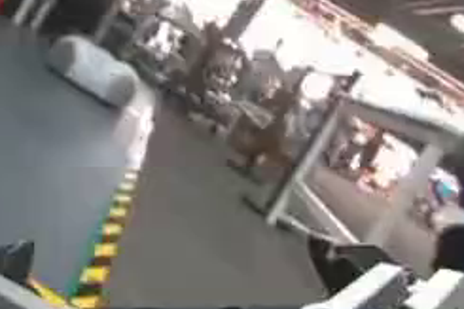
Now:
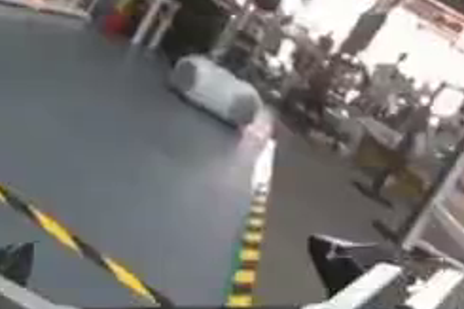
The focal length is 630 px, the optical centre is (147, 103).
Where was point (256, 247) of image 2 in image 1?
[120, 222]
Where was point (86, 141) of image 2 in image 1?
out of view
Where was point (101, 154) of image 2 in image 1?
out of view
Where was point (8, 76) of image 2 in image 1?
out of view
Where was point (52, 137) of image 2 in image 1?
out of view
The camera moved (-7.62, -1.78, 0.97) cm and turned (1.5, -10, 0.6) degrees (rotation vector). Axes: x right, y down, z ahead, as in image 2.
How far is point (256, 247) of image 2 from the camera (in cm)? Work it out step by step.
Match in image 1: (120, 222)
Lens distortion: small
Corrected for the turn = (120, 222) rotated by (-1.5, 10, -0.6) degrees = (232, 240)
Shift in x = 232 - 256 = -24 px
Pixels from centre = 232 - 147 = 85 px
Depth = (focal length * move right - pixels from centre * move ahead) / shift = (630 * (-7.62) - 85 * 0.97) / (-24) = (-4800.6 - 82.45) / (-24) = -4883.05 / (-24) = 203.5 cm
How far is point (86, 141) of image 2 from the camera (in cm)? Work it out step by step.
Match in image 1: out of view, so can't triangulate
Depth: about 209.8 cm
